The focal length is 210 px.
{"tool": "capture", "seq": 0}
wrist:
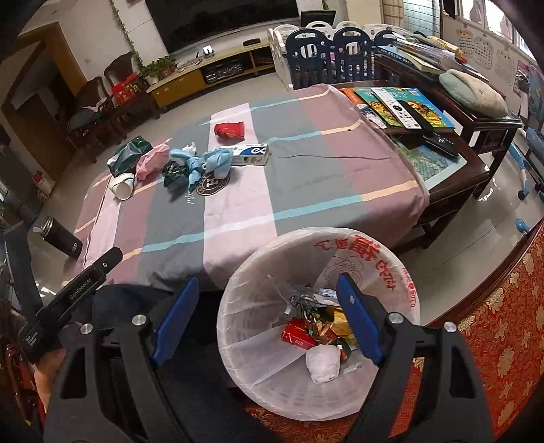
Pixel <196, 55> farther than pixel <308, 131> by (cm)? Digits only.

142

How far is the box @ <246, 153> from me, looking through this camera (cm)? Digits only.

43

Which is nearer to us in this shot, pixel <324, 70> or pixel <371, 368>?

pixel <371, 368>

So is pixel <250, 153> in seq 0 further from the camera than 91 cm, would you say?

no

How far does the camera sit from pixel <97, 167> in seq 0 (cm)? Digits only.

193

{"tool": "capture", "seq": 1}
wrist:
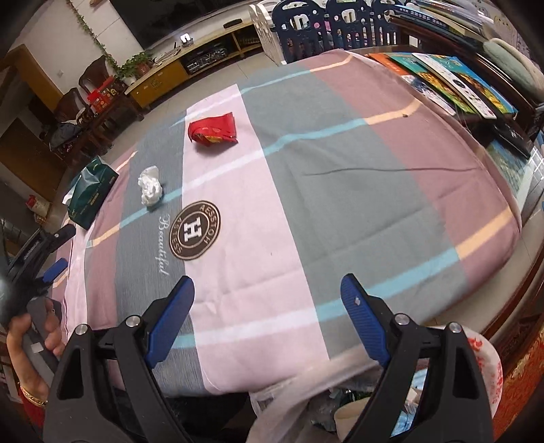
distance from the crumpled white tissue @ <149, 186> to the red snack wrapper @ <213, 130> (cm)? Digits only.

13

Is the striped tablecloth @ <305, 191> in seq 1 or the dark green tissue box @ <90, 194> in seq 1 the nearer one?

striped tablecloth

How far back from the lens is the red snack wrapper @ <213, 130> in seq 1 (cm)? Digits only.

29

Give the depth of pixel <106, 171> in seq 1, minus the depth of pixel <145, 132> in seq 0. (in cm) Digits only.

-157

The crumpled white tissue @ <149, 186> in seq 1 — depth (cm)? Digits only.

28

